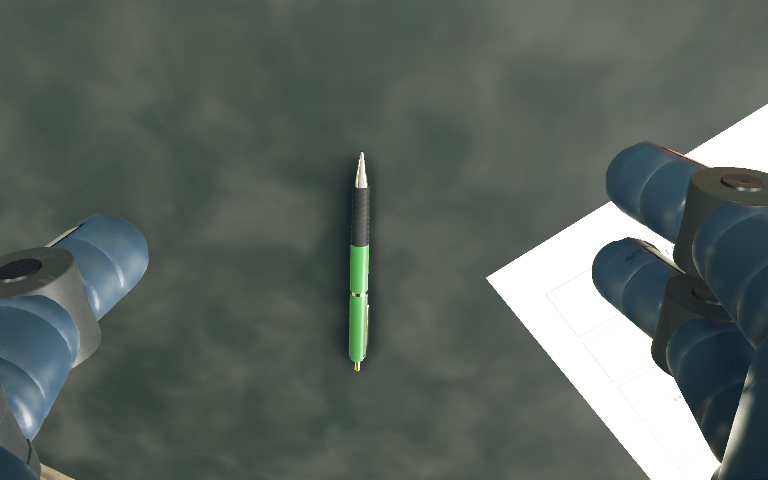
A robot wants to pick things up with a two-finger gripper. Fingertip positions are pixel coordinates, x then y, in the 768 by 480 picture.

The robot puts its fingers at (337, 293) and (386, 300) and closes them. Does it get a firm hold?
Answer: Yes

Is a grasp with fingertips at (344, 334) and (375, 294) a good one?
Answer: No

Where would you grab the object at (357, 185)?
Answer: [[332, 269], [389, 269]]

